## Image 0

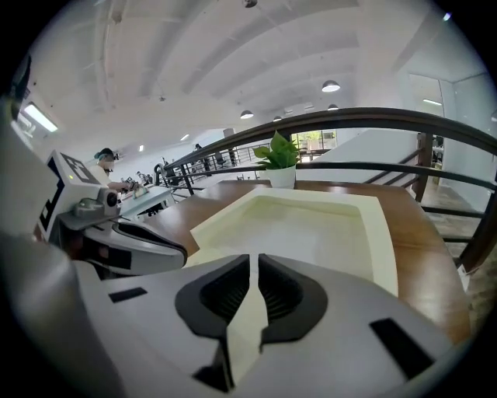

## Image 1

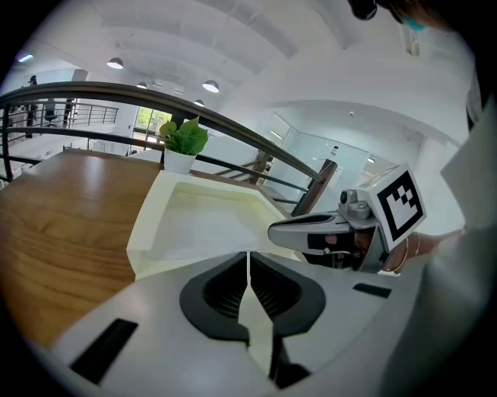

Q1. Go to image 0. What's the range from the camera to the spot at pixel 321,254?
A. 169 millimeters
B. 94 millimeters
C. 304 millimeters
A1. A.

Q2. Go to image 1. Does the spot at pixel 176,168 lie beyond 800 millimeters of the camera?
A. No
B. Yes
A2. A.

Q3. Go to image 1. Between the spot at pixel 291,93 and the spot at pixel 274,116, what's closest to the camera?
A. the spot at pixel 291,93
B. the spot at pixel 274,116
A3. A.

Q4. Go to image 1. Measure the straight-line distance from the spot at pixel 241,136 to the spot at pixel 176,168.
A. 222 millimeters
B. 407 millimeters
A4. B.

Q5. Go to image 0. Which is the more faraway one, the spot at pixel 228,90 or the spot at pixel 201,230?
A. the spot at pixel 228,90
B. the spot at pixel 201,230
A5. A.

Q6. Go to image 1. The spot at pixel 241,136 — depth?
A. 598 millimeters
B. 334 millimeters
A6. A.

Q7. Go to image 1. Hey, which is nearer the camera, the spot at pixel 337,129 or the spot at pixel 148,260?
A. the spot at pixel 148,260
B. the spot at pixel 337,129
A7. A.

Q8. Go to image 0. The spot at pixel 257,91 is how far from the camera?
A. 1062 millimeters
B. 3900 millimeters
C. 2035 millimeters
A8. B.

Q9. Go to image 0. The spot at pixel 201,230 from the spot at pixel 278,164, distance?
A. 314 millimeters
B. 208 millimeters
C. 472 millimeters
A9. A.

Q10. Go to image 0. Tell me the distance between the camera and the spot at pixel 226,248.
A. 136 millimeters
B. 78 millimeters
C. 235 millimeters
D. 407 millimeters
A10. C.

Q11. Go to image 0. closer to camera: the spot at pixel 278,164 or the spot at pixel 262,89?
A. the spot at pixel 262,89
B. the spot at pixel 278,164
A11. B.

